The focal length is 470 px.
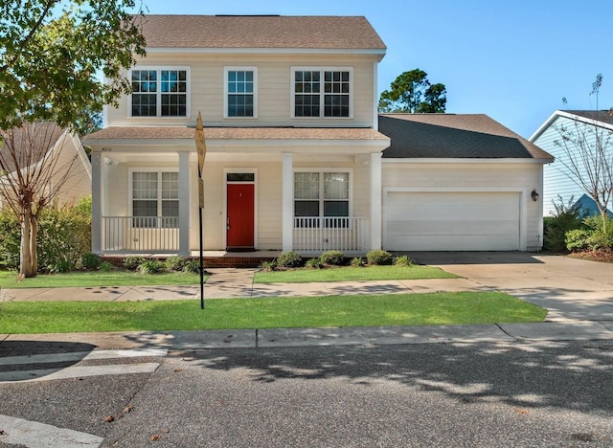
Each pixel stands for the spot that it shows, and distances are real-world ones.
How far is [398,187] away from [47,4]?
1134 cm

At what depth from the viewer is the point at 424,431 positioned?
3.54 metres

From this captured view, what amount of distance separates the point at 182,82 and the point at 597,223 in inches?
568

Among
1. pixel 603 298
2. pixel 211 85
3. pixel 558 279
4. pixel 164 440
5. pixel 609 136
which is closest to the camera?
pixel 164 440

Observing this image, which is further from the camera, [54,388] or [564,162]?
[564,162]

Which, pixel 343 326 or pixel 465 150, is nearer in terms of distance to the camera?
pixel 343 326

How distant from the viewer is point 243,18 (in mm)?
17266

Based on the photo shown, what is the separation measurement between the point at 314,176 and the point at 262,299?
771 centimetres

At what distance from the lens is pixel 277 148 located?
1343 cm

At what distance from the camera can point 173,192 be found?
15289 millimetres

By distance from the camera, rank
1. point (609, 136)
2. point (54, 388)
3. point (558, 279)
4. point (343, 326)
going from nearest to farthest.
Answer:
point (54, 388) < point (343, 326) < point (558, 279) < point (609, 136)

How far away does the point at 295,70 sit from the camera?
15188 millimetres

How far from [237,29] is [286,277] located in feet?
31.6

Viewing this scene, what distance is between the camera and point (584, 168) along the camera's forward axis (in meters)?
19.2

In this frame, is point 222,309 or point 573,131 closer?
point 222,309

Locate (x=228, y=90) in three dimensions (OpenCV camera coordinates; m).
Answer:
(-2.52, -4.32, 15.14)

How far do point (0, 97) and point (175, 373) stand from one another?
15.9 ft

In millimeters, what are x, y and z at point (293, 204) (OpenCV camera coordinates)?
(-404, -613, 14633)

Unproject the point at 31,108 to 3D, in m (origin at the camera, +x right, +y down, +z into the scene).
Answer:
(-5.00, -2.09, 8.50)

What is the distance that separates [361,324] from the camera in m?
6.87

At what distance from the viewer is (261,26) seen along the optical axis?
16.5 m

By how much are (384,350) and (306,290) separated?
3.94 metres

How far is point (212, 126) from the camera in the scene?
14891 mm
